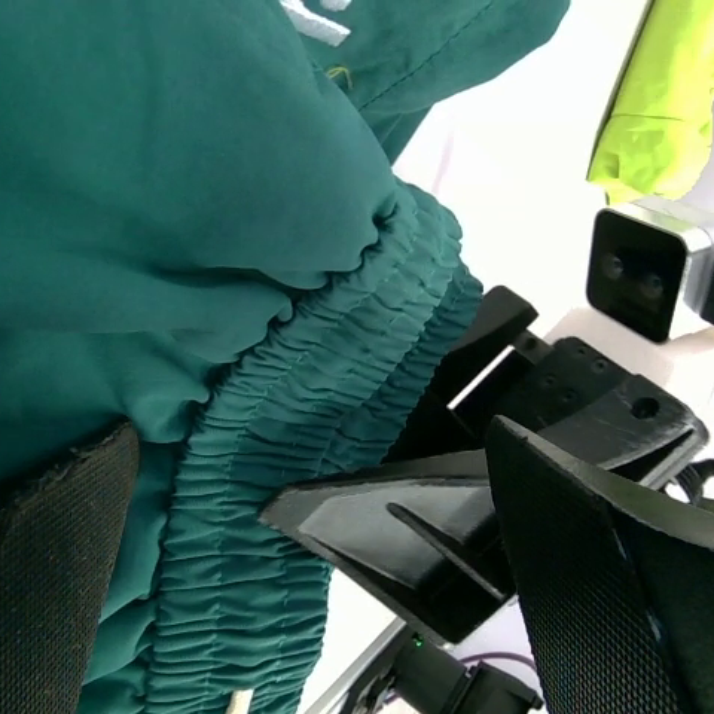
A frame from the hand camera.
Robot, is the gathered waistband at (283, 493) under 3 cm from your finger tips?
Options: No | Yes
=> Yes
